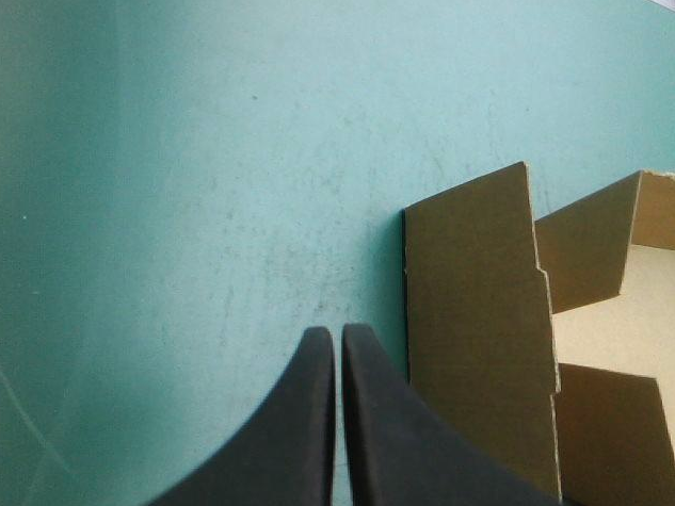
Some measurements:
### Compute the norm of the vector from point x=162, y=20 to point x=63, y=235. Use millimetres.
150

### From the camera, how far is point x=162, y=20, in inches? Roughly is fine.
13

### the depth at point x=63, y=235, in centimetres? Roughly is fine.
28

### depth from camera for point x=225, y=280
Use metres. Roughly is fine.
0.31

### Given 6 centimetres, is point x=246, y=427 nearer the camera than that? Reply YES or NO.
NO

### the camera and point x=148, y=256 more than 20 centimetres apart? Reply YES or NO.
YES

